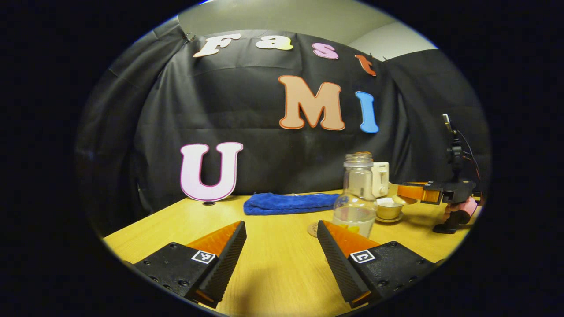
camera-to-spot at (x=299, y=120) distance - 0.650m.
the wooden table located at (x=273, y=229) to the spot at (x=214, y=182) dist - 0.436m.
